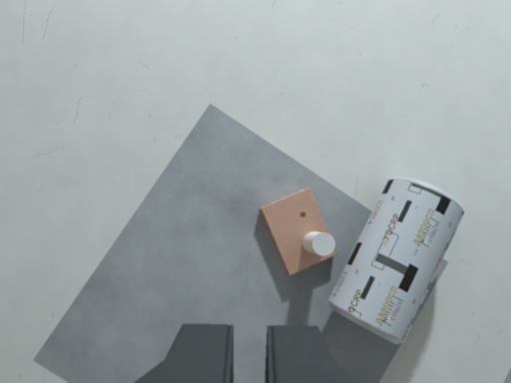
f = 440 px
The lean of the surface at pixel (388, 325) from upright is 82 deg.
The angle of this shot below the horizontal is 83 deg.
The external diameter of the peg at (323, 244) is 0.018 m.
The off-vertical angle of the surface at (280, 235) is 89 deg.
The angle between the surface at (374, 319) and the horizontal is 12 deg.
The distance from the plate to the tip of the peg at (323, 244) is 0.037 m.
